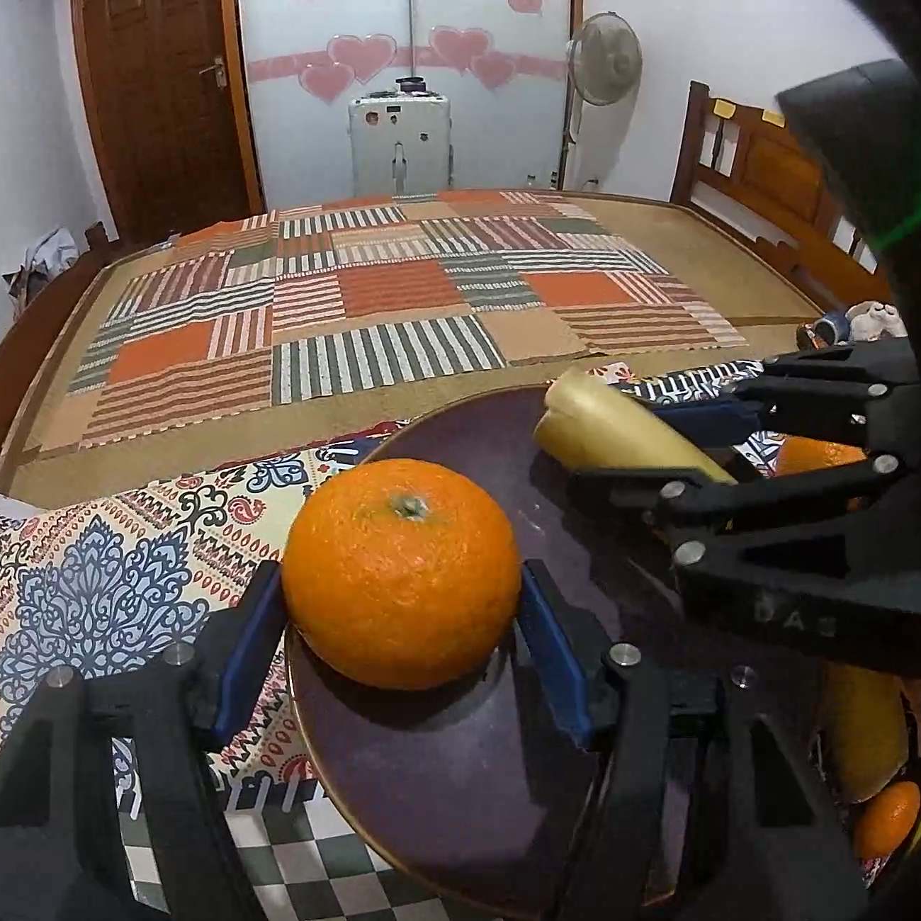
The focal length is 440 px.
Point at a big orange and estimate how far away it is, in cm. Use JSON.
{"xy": [401, 567], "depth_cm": 9.1}
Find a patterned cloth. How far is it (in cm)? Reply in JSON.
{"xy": [295, 305], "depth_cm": 64.2}
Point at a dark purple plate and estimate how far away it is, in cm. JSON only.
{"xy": [460, 781], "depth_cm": 9.7}
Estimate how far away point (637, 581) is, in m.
0.14
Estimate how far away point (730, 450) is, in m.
0.15
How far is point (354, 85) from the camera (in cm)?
131.1
